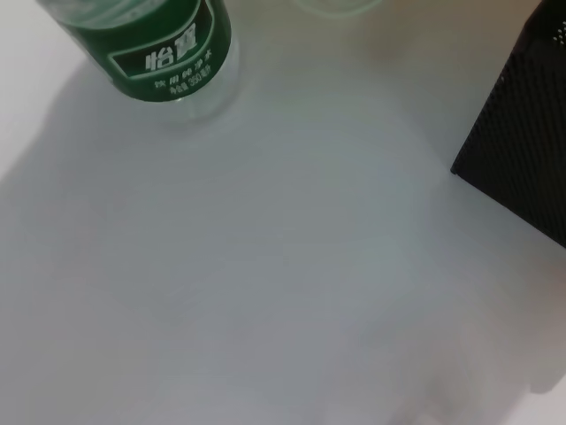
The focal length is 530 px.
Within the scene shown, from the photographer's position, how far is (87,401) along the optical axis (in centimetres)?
22.8

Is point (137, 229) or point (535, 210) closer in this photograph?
point (535, 210)

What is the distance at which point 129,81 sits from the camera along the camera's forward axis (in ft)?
0.69

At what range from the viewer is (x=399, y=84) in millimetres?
250

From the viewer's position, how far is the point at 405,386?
215 mm

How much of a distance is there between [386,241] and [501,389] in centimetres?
7.3

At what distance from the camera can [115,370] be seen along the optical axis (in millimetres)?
230

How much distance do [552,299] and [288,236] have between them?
0.11 m

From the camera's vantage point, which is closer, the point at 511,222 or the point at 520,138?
the point at 520,138

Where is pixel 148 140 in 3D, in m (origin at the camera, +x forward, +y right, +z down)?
(0.256, -0.067, -0.035)

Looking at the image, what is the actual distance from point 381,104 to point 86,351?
0.17 m

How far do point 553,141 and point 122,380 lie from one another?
0.617 feet

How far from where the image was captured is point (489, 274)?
0.22m

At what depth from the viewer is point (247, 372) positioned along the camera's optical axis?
224mm

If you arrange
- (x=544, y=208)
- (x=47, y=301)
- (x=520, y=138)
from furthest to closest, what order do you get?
(x=47, y=301)
(x=544, y=208)
(x=520, y=138)

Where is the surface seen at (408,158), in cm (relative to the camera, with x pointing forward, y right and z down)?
(24.0, 5.3, -2.5)

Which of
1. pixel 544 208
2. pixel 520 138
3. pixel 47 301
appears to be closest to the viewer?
pixel 520 138

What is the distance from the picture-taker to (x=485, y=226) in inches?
8.98

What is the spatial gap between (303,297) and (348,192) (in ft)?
0.17

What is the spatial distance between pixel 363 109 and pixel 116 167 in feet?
0.39

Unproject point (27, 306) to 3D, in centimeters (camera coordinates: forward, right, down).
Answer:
(24.2, -11.7, 4.2)

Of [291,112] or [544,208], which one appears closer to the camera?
[544,208]

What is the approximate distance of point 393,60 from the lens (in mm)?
253
